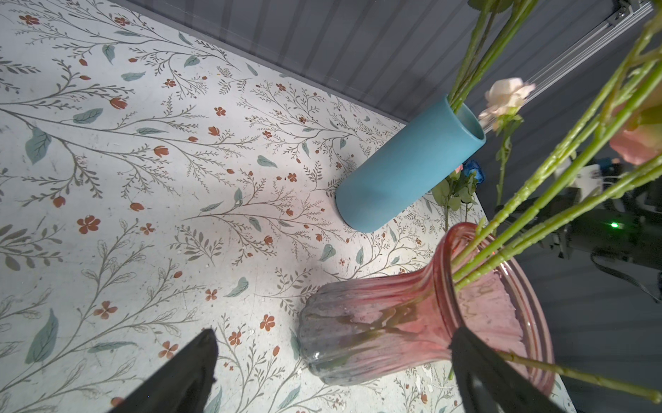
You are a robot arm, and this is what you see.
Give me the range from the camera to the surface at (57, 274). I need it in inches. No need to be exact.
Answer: 8 inches
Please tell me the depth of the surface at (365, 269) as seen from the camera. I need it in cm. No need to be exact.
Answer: 38 centimeters
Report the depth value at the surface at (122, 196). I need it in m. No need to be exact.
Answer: 0.26 meters
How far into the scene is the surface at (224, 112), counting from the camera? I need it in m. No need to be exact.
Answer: 0.37 meters
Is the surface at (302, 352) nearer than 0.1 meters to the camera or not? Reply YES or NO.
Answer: NO
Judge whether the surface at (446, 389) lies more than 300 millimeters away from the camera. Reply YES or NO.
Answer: YES
